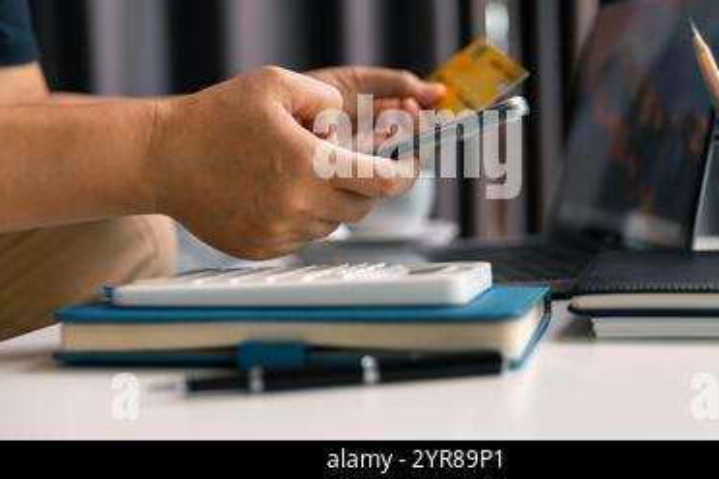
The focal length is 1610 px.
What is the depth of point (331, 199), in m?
0.817
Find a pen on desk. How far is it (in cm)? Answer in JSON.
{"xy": [352, 371], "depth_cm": 67.3}
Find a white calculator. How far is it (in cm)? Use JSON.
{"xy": [310, 286], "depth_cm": 70.3}
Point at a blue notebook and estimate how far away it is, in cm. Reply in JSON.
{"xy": [300, 325], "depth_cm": 68.8}
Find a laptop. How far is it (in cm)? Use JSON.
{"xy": [631, 128], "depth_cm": 118.0}
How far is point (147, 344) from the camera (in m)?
0.713
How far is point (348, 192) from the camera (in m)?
0.819
